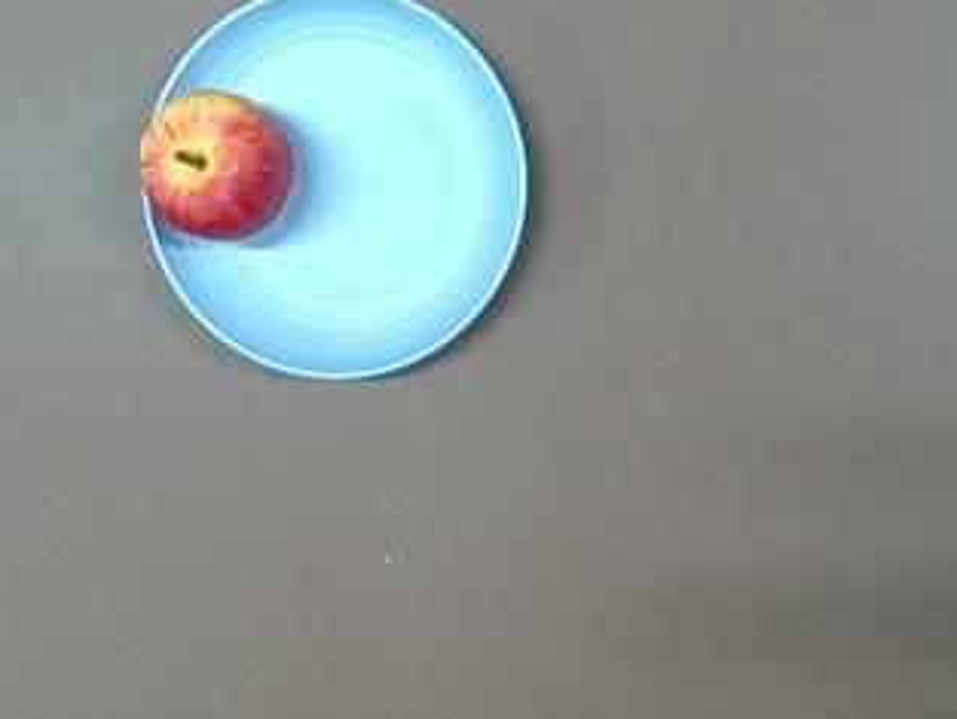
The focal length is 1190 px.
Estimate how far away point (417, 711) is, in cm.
67.4
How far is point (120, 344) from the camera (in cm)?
65.2
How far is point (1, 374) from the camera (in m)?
0.66
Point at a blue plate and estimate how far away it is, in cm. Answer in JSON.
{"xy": [392, 243], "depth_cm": 62.9}
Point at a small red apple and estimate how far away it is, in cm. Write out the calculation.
Position in the image: (215, 151)
Opposite edges: (142, 163), (291, 163)
Span in pixels = 291 − 142 = 149 px
Physical span ≈ 7.3 cm
Distance from the camera = focal length × physical span / span in pixels = 1190 × 7.3 / 149 = 58.3 cm
